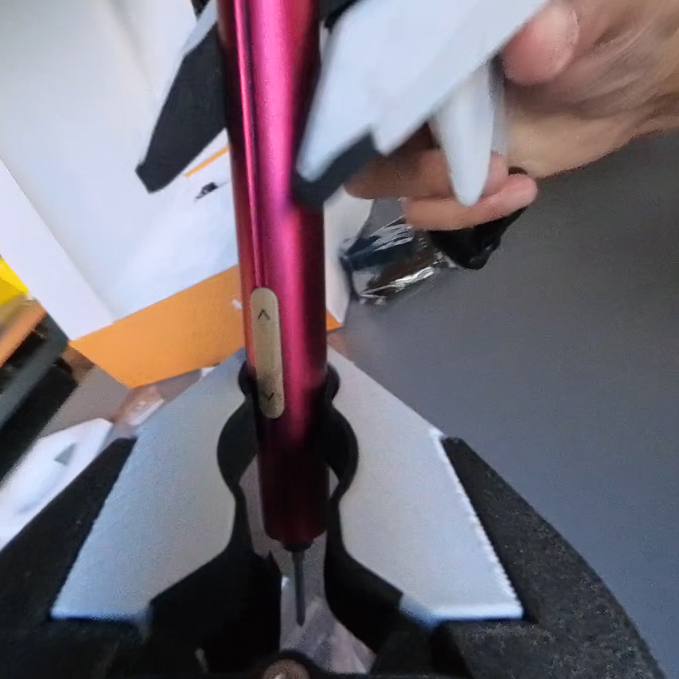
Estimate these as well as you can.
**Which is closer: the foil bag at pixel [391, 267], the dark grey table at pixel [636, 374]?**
the dark grey table

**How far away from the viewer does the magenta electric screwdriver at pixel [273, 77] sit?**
9.1 centimeters

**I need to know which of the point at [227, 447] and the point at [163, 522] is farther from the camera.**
the point at [227, 447]

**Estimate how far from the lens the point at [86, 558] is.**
6.3 centimeters

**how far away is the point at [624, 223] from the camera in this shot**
30.6 centimeters

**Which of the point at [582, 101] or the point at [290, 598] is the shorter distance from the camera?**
the point at [582, 101]

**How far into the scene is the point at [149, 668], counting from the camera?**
5.1 centimeters

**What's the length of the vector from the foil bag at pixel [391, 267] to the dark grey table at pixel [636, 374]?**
18.0 centimeters

